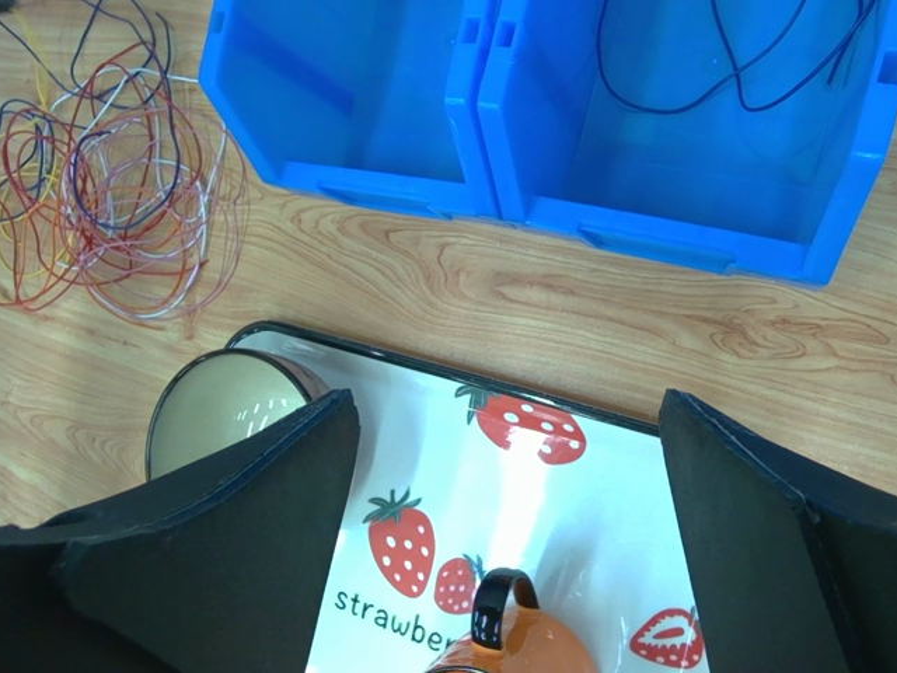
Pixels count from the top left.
Input: Is the gripper currently to the right of the blue bin at pixel (341,77), so that it must move left? Answer yes or no.
Output: yes
Input: how far is the orange mug at pixel (519,641) away from the gripper tips
(Unit: m)
Output: 0.199
Input: Determine if the end effector, advanced 0.1 m along its pointing direction, would still be short of the blue bin at pixel (341,77). Answer yes or no.
Output: yes
